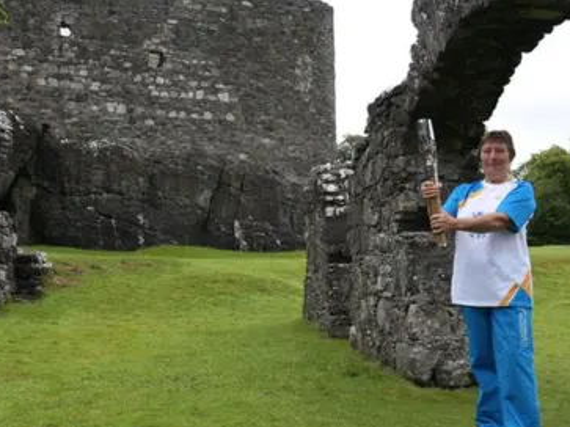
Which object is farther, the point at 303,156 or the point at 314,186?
the point at 303,156

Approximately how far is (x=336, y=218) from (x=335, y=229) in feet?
0.51

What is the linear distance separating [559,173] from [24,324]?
152 feet

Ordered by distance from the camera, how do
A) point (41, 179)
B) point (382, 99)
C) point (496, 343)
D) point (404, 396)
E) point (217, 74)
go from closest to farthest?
point (496, 343) < point (404, 396) < point (382, 99) < point (41, 179) < point (217, 74)

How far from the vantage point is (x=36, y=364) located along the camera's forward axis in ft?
23.1

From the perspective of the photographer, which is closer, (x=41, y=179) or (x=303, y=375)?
(x=303, y=375)

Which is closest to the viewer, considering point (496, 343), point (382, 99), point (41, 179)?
point (496, 343)

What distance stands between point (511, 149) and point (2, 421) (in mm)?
3793

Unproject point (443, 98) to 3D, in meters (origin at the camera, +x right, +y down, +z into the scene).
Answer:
(1.45, -1.07, 6.92)

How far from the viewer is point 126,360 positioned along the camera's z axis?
24.6 feet

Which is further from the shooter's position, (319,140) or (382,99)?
(319,140)

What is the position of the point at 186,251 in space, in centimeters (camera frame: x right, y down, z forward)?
(-275, 107, 2023)

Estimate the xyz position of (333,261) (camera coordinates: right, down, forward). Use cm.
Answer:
(67, 67, 1043)

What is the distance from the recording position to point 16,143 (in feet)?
61.8

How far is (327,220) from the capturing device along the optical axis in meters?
10.4

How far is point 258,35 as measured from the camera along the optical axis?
25.9 metres

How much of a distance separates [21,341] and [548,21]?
656 cm

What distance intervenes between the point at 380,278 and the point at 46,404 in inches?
149

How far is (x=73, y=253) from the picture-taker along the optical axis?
17.8 metres

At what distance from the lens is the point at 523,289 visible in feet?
15.2

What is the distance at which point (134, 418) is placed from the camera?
503 centimetres

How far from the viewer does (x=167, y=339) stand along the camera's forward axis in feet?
30.1

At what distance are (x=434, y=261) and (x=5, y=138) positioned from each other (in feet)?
47.5
